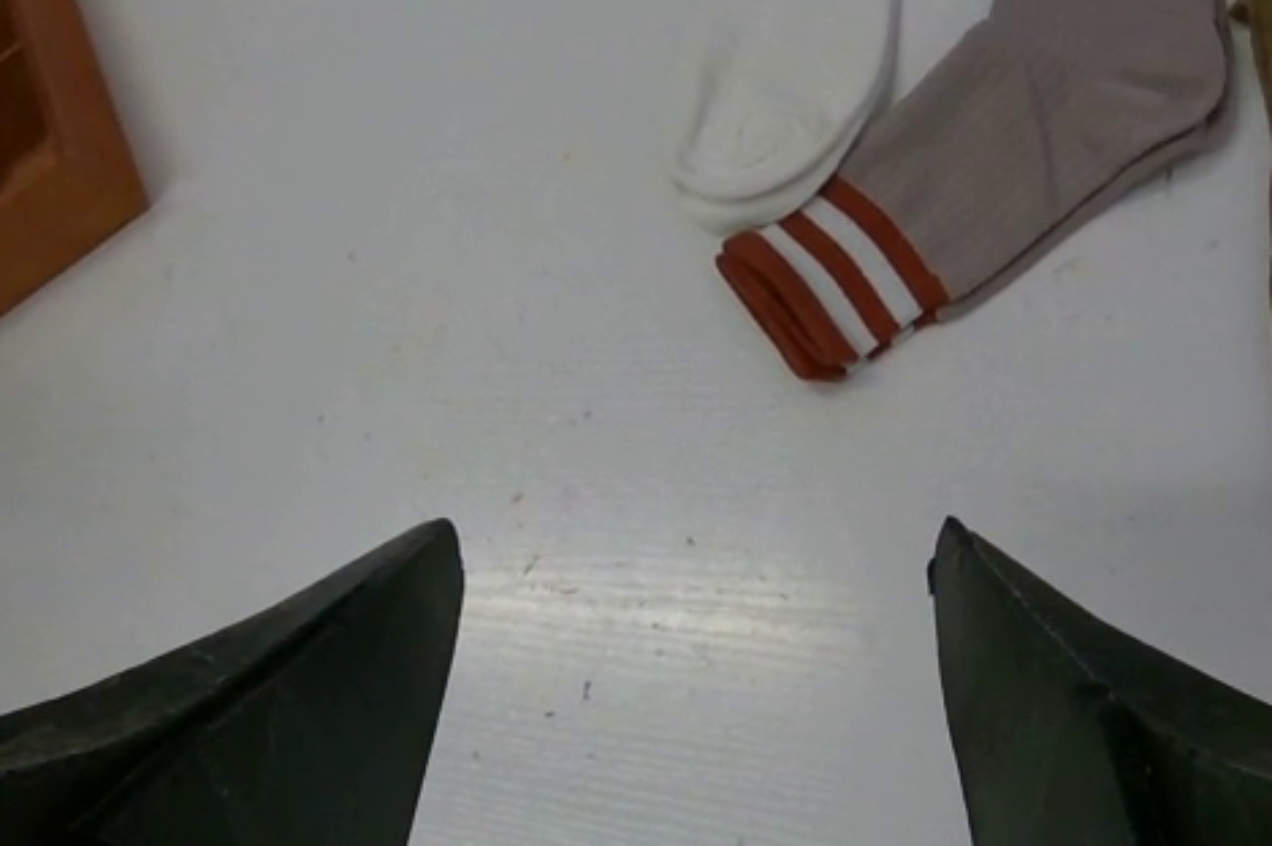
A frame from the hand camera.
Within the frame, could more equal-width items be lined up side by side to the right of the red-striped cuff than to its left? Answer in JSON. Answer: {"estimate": "no"}
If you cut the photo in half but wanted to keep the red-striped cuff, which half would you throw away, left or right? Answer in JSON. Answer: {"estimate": "left"}
